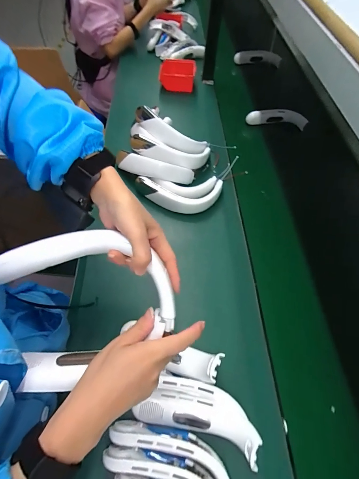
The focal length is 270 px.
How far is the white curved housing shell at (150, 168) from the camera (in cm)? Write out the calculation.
Edges: (116, 158), (192, 181)
Real size ≈ 20.8 cm
Size in the image = √((192 - 116)² + (181 - 158)²) = 79 px
Distance from the camera = focal length × real size / size in the image = 270 × 20.8 / 79 = 71.1 cm
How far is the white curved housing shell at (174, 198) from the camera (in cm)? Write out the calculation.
Edges: (135, 185), (223, 185)
Real size ≈ 22.6 cm
Size in the image = 223 - 135 = 88 px
Distance from the camera = focal length × real size / size in the image = 270 × 22.6 / 88 = 69.3 cm
